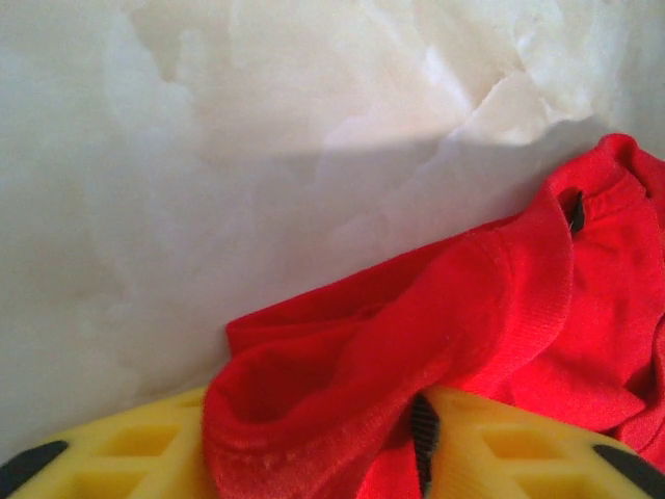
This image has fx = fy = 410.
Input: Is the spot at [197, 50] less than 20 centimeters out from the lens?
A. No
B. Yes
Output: B
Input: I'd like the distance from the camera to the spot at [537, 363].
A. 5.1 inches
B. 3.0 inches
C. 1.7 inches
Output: A
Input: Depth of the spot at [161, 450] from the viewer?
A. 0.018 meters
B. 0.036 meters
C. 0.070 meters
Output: C
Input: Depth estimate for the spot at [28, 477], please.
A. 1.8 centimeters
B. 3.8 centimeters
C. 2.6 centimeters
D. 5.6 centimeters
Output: D
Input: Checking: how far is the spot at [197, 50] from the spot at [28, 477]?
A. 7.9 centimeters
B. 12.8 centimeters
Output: A
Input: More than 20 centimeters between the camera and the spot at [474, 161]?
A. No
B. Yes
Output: A
